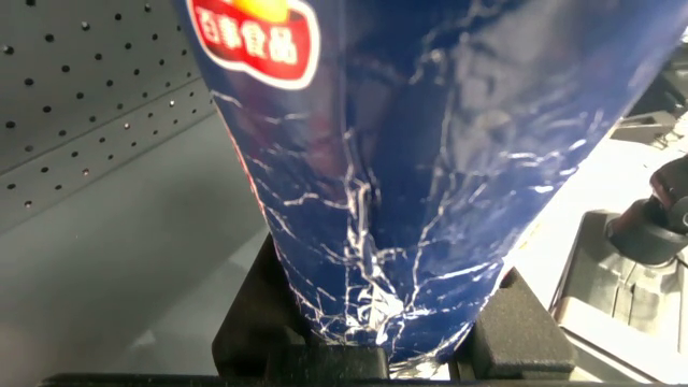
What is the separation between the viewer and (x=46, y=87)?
0.261m

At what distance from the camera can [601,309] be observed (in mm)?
435

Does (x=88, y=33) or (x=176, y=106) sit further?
(x=176, y=106)

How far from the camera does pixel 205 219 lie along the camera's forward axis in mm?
348

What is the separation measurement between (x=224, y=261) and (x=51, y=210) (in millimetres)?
158

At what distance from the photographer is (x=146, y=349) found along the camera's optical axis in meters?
0.271

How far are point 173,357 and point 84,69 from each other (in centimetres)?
23.1

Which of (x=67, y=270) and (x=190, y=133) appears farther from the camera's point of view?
(x=190, y=133)

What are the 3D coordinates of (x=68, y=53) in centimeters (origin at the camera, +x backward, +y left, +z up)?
(-26.0, 19.9, 10.3)

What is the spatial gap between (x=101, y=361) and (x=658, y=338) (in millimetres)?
566

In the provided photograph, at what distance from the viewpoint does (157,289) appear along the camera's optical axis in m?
0.299

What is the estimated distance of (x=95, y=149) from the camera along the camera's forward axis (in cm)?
32.5

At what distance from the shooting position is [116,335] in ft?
0.894

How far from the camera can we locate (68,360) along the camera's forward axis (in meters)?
0.257

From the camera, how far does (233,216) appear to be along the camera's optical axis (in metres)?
0.358

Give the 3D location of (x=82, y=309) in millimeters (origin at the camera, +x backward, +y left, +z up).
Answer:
(-278, 204, -88)

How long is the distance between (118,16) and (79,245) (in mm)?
190

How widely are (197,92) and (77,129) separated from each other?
0.125 m

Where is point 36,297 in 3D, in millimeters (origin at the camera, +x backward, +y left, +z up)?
(-276, 237, -78)

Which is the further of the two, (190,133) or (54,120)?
(190,133)

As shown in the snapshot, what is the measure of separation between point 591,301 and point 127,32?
1.849ft
